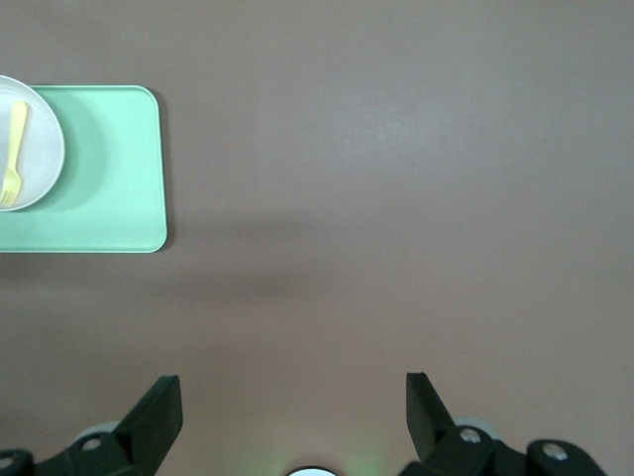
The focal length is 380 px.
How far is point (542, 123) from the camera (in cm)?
60.2
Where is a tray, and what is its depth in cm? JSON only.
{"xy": [104, 207], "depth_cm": 63.2}
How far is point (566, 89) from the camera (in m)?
0.592
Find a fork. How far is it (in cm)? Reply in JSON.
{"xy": [12, 182], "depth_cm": 61.9}
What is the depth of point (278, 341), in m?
0.676
